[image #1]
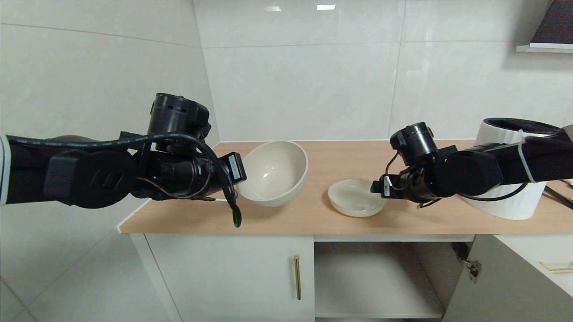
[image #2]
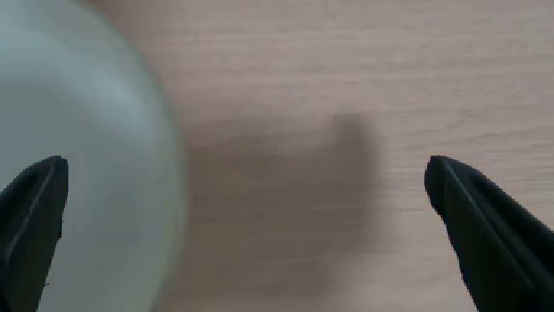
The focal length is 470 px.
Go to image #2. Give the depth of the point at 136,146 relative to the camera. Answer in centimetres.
About 15.8 cm.
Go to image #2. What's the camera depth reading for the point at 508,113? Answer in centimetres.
Looks like 17.3 cm.
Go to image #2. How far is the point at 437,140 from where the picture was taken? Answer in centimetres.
I'd say 16.8 cm.
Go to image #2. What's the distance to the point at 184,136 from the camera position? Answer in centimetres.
Depth: 16.1 cm.
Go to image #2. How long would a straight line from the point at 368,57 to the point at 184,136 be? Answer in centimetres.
Estimated: 7.2 cm.
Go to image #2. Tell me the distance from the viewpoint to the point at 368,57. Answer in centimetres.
It's roughly 17.9 cm from the lens.
